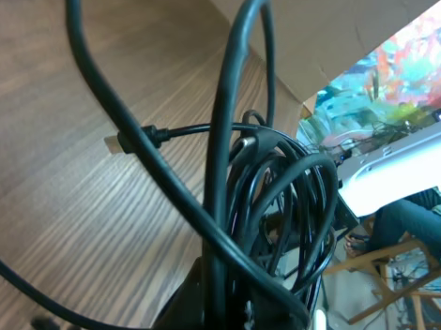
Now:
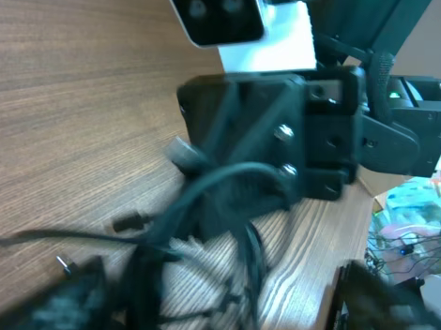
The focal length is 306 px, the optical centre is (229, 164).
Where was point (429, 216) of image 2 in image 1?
[363, 121]
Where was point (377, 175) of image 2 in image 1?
[303, 80]
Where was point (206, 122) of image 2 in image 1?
moved
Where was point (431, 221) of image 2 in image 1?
[365, 125]
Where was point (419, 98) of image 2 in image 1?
moved
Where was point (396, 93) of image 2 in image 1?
moved
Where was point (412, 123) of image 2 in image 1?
moved
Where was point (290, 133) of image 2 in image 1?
moved
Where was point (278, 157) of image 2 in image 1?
moved
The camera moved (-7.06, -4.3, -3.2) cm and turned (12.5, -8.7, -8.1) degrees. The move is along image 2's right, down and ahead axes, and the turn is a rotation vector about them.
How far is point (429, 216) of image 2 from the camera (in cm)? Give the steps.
In image 1: (363, 121)
Lens distortion: small
With the camera's turn undone = (363, 121) rotated by (-12.5, 8.7, 8.1) degrees = (423, 212)
Parallax in x = 423 − 429 = -6 px, too small to triangulate
Depth by eye ≈ 203.5 cm
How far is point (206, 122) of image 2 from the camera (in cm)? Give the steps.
In image 1: it moved, so can't triangulate
Depth by eye ≈ 13.8 cm
